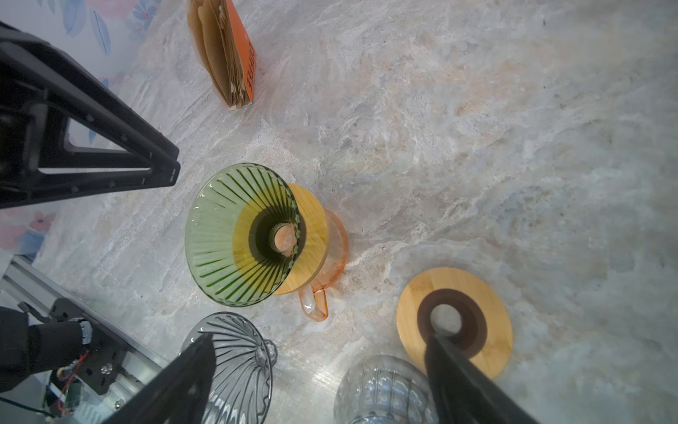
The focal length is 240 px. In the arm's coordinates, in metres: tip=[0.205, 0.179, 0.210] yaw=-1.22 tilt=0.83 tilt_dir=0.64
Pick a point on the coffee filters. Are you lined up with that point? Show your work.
Coffee filters: pixel (219, 52)
Going straight down, the gripper lands at: (371, 313)
Error right in the picture ≈ -0.198 m
Error up in the picture ≈ 0.359 m
Picture right, in the arm's axes = (cos(yaw), sin(yaw)) = (cos(-1.22), sin(-1.22)) = (0.344, -0.939)
Picture up, in the arm's axes = (-sin(yaw), cos(yaw)) = (0.939, 0.344)
Move = error right * picture right + error up * picture up = -0.198 * (0.344, -0.939) + 0.359 * (0.939, 0.344) = (0.269, 0.309) m
New position = tip + move = (0.205, 0.179) + (0.269, 0.309) = (0.474, 0.488) m
Length of the move = sqrt(0.269^2 + 0.309^2) = 0.410 m
Lined up (within 0.02 m)? 0.410 >= 0.02, so no
